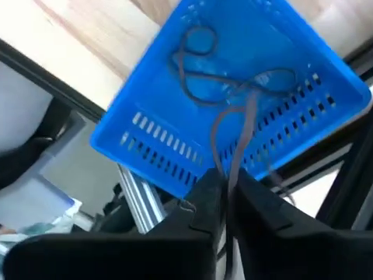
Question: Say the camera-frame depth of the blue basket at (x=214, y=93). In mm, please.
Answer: 212 millimetres

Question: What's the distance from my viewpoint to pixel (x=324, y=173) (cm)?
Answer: 22.8 centimetres

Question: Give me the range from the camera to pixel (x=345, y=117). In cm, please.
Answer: 15.1 centimetres

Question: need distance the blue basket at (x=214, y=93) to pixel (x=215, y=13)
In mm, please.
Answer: 61 millimetres

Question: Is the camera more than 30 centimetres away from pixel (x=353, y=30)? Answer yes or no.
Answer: no

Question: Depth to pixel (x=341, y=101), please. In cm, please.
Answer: 15.8 centimetres

